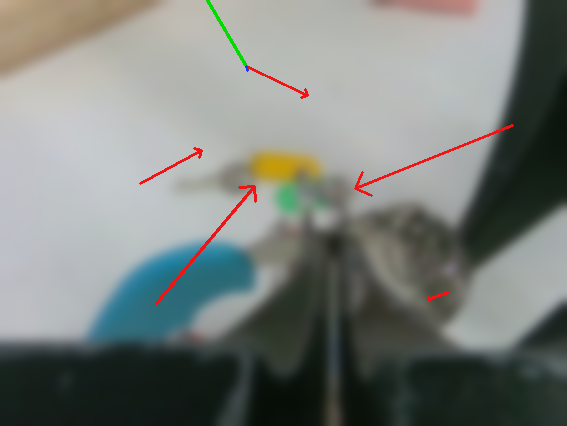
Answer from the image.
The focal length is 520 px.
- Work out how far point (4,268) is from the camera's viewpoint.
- 30.9 cm
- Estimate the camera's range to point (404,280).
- 15.7 cm
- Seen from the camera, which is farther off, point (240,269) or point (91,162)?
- Point (91,162)
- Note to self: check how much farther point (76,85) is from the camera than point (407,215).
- 24.5 cm
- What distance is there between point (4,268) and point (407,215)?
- 24.8 cm
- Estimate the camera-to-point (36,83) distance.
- 39.5 cm
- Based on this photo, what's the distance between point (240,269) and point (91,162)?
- 23.8 cm
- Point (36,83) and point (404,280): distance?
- 34.1 cm
